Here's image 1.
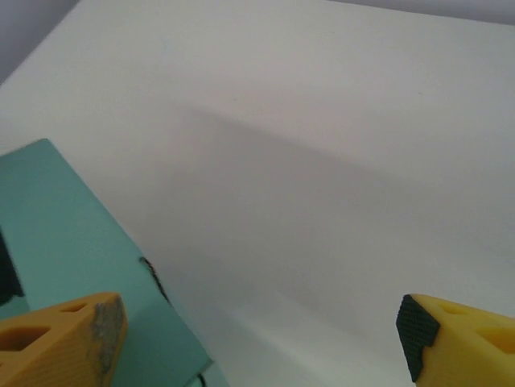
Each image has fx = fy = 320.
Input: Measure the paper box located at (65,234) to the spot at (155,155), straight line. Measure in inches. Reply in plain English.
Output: I get 9.6 inches.
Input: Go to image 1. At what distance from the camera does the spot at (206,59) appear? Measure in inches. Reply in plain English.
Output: The spot at (206,59) sits about 16.2 inches away.
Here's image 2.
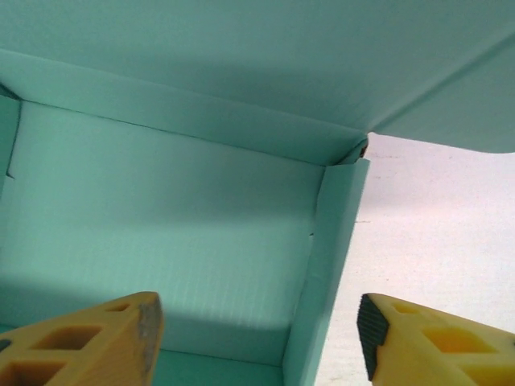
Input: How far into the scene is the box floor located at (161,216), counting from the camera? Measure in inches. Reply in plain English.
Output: It's about 5.6 inches away.
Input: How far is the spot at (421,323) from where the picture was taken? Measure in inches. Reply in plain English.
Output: That's 2.8 inches.
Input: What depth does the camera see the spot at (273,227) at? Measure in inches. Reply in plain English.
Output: It's roughly 5.8 inches from the lens.
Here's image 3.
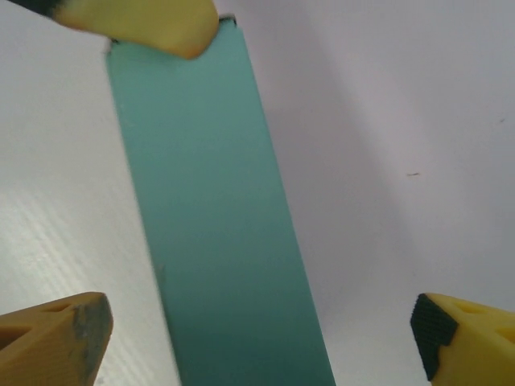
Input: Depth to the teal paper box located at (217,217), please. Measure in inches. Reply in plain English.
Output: The teal paper box located at (217,217) sits about 3.6 inches away.
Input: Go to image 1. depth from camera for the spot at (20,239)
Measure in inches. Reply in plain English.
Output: Roughly 5.1 inches from the viewpoint.
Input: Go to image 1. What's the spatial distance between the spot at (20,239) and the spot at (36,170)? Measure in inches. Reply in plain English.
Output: About 1.6 inches apart.
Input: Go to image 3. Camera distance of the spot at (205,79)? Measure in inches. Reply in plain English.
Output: The spot at (205,79) sits about 3.7 inches away.
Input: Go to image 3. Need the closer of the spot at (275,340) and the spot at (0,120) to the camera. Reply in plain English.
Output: Looks like the spot at (275,340).
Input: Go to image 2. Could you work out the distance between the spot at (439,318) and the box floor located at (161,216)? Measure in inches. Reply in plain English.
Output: 4.4 inches or so.
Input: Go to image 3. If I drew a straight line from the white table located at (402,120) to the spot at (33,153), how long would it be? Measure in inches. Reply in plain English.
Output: approx 9.1 inches
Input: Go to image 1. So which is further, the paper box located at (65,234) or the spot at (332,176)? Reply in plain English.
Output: The spot at (332,176), I'd say.
